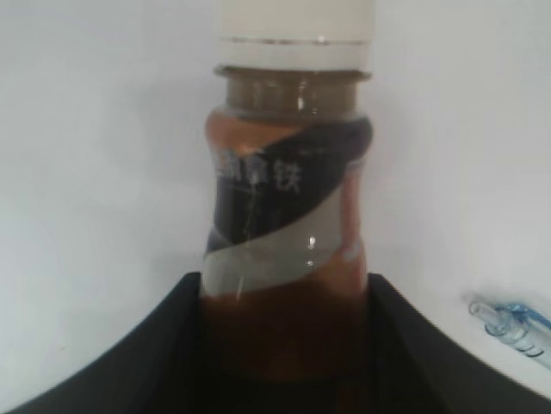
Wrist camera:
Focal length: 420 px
Depth of the coffee at x=288, y=216 from the viewer, in inches?
Answer: 3.4 inches
What's the z-distance of the spot at x=406, y=347 from the camera, in inches?
Answer: 3.2 inches
Depth of the spot at x=536, y=306 from the viewer, in inches?
Answer: 6.1 inches
For this image, is the spot at x=71, y=72 less than 3 inches away from the camera?
Answer: No
What's the distance to the spot at x=68, y=314 from the camera position, in inches?
Answer: 5.6 inches
Give the 3D distance separating the spot at x=68, y=314 and the coffee at x=288, y=216. Answer in inches.
Answer: 3.9 inches
Which one is farther, camera-wise: the spot at x=484, y=313 or the spot at x=93, y=136?
Answer: The spot at x=484, y=313
depth of the spot at x=367, y=226
Answer in inches.
Answer: 5.4 inches
